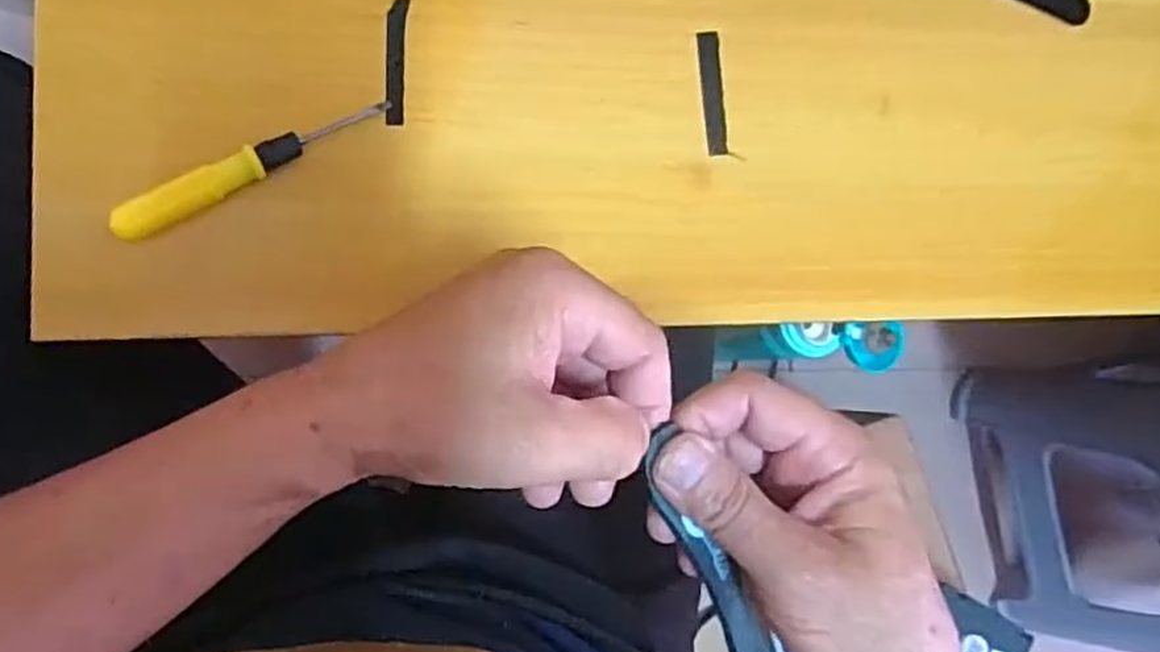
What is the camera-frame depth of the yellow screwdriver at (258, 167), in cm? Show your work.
Edges: (112, 233), (386, 103)
True size across the line of sight ≈ 13.2 cm
Size in pixels = √((386 − 112)² + (233 − 103)²) = 303 px
Focal length ≈ 800 px
Distance from the camera = focal length × true size / size in pixels = 800 × 13.2 / 303 = 34.9 cm
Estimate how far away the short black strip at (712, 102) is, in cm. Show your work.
Edges: (706, 31), (718, 157)
True size across the line of sight ≈ 6.2 cm
Size in pixels = √((718 − 706)² + (157 − 31)²) = 127 px
Distance from the camera = focal length × true size / size in pixels = 800 × 6.2 / 127 = 39.1 cm
